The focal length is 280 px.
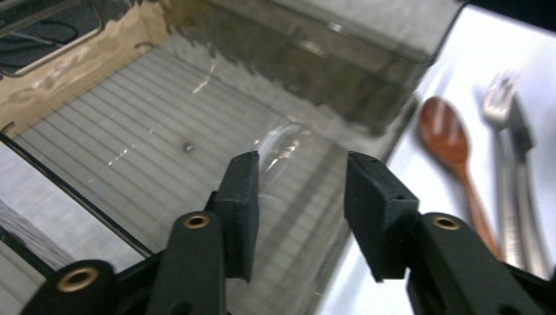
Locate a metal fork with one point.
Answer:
(496, 104)

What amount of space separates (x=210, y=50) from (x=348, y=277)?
0.707ft

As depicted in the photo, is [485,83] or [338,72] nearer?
[338,72]

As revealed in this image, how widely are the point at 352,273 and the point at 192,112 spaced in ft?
0.579

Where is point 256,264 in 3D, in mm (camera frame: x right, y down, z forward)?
(-13, 68, 180)

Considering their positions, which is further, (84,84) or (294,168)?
(84,84)

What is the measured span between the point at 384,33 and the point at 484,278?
0.330m

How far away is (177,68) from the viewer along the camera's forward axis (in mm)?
270

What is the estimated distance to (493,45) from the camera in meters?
0.336

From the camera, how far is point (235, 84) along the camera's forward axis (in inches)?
10.31

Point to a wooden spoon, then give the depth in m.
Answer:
(453,143), 0.230 m

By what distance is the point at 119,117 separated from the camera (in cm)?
23.4

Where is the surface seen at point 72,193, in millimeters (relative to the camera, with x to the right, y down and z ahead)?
(-142, 26, 196)

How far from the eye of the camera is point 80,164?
208mm

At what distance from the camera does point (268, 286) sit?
173mm

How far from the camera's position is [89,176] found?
0.668ft

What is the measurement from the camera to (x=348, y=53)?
19.9cm

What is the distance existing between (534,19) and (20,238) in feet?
1.998

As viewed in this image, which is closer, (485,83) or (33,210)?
(33,210)
